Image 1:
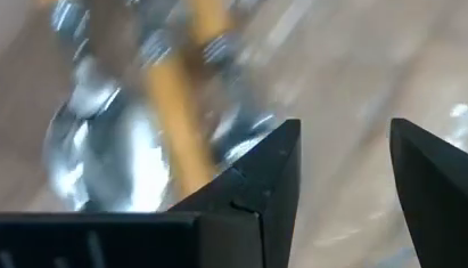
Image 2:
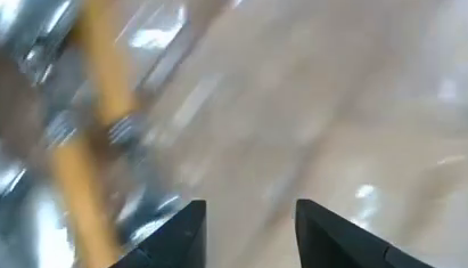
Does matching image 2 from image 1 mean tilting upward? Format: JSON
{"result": "yes"}

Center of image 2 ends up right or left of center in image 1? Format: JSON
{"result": "right"}

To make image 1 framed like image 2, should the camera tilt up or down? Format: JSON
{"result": "up"}

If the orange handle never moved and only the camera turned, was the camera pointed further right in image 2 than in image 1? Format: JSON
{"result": "yes"}

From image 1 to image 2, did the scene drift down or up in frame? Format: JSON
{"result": "down"}

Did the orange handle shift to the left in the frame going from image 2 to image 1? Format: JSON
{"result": "no"}

